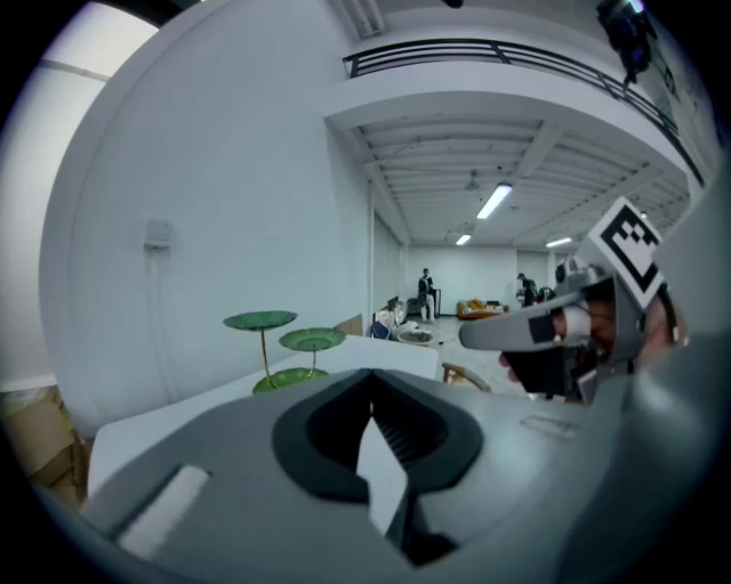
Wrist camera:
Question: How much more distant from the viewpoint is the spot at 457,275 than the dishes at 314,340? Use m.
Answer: 4.72 m

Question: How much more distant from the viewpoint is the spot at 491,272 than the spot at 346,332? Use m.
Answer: 3.37 m

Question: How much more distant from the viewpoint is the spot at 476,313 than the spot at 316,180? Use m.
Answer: 3.90 m

